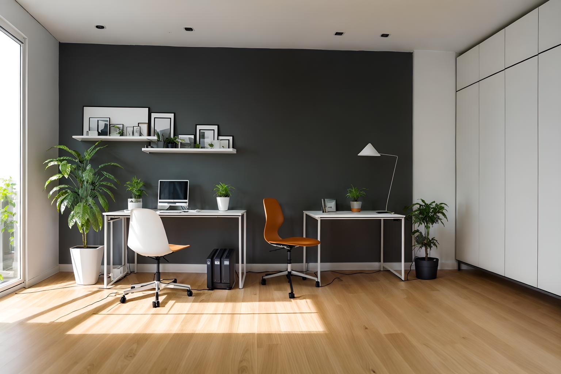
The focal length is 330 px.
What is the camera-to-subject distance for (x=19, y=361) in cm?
208

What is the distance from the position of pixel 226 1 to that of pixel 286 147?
1847mm

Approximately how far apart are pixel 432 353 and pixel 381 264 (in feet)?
7.46

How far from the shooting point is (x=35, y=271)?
12.6 feet

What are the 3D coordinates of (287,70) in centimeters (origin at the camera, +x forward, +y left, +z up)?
(449, -10, 156)

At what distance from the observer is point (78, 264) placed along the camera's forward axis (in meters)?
3.77

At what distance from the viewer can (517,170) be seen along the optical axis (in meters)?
3.47

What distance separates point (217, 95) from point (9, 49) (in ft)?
7.22

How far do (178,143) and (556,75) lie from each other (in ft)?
13.3

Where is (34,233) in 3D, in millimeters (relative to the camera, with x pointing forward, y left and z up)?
(3793, 2790, -523)

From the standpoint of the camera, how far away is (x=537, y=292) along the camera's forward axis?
3.56 metres

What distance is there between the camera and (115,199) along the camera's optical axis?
441cm

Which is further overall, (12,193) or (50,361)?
(12,193)

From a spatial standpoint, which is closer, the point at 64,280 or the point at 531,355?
the point at 531,355

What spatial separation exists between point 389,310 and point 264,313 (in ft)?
3.69

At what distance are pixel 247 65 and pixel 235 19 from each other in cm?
79

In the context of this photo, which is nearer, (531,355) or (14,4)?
(531,355)

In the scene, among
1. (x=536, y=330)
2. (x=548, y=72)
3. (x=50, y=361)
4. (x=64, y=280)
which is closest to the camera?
(x=50, y=361)

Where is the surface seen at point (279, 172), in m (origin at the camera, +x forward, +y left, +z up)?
(4.46, 0.01, 0.20)

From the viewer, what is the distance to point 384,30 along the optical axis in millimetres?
3986

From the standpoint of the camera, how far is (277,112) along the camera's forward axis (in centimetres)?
448

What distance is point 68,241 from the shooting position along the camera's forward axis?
4.35 m

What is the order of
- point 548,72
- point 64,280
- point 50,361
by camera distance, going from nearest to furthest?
point 50,361, point 548,72, point 64,280
